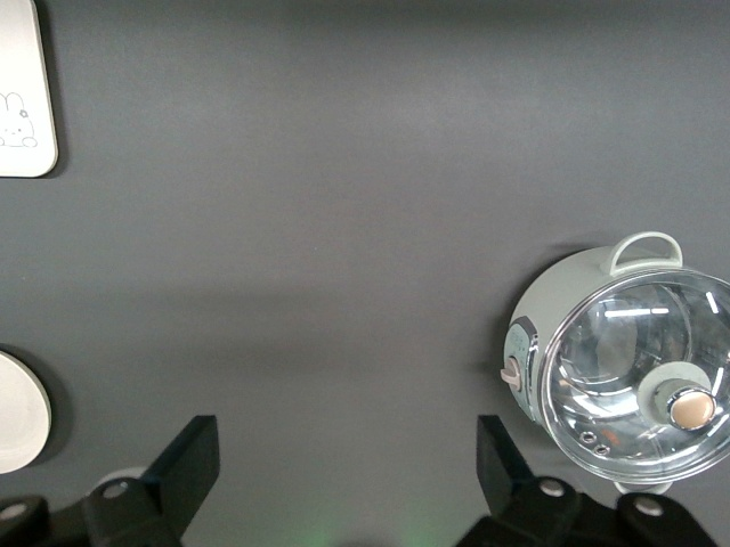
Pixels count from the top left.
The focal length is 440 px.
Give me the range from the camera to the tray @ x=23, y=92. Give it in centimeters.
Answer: Depth: 52.3 cm.
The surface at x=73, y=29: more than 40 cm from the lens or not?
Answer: Yes.
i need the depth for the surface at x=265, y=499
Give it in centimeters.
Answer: Estimated at 65.5 cm.
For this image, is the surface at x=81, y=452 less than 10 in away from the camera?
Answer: No.
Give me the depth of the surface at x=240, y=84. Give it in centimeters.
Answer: Roughly 51.9 cm.
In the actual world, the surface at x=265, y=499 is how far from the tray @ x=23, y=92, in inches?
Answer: It's about 24.6 in.
